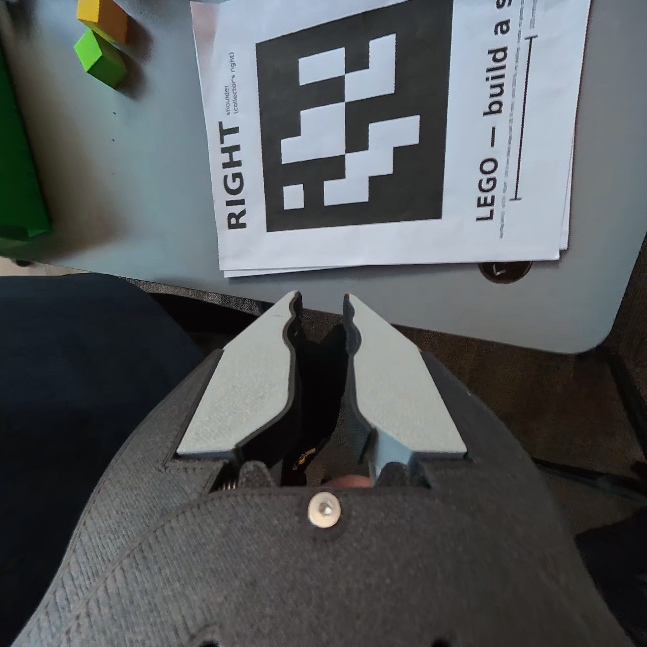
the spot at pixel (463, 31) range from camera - 7 in
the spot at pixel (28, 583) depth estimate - 5 in
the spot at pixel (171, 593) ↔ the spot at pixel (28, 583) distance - 7 in
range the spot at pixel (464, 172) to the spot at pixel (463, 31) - 4 in
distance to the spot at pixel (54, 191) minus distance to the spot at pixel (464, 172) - 5 in
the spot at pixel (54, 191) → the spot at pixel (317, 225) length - 13 in
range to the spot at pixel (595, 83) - 7 in
